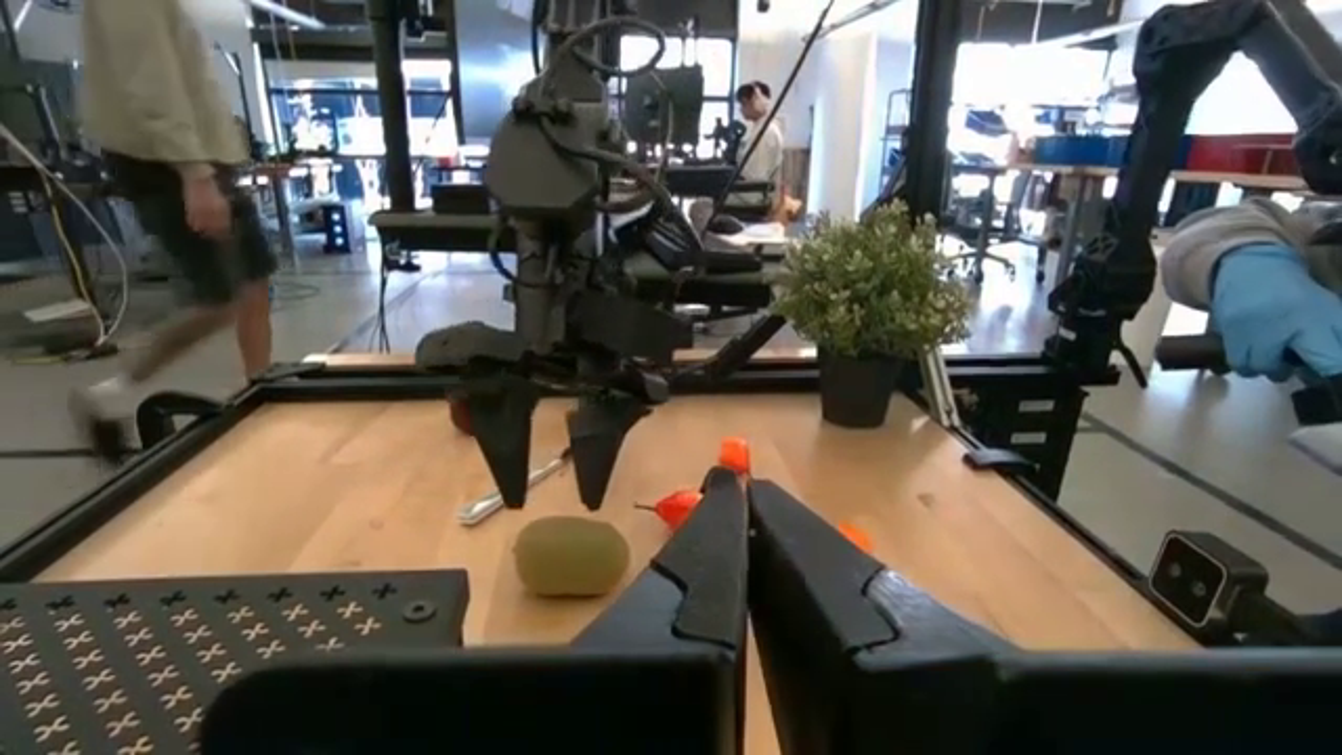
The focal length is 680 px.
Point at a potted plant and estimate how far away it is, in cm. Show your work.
Position in the image: (873, 303)
Edge pixels: (810, 339), (951, 275)
Apparent size = √((951 - 810)² + (339 - 275)²) = 155 px
Real size ≈ 13.8 cm
Distance = focal length · real size / apparent size = 680 · 13.8 / 155 = 60.5 cm
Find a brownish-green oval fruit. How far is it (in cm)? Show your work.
Position in the image: (571, 552)
Edge pixels: (514, 556), (628, 556)
Apparent size = 628 - 514 = 114 px
Real size ≈ 6.9 cm
Distance = focal length · real size / apparent size = 680 · 6.9 / 114 = 41.2 cm
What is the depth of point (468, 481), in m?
0.568
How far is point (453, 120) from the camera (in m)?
1.054
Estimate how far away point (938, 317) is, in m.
0.594
